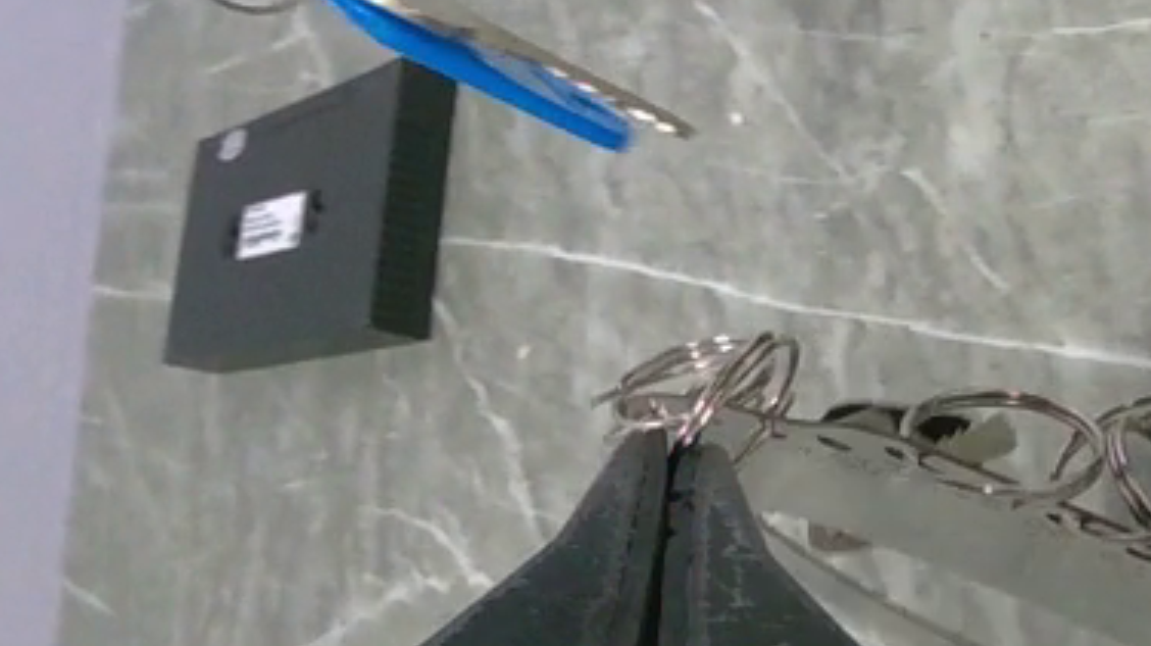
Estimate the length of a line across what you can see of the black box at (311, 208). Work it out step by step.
Physical size ≈ 10.2 cm
Endpoints: (295, 359), (324, 94)
Apparent size = √((324 - 295)² + (359 - 94)²) = 267 px
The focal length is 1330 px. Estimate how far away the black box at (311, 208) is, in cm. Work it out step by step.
Distance = focal length × physical size / apparent size = 1330 × 10.2 / 267 = 50.8 cm
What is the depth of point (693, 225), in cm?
38.8
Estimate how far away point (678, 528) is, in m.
0.11
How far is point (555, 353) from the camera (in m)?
0.42
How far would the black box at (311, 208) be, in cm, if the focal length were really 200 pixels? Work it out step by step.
Distance = focal length × physical size / apparent size = 200 × 10.2 / 267 = 7.6 cm
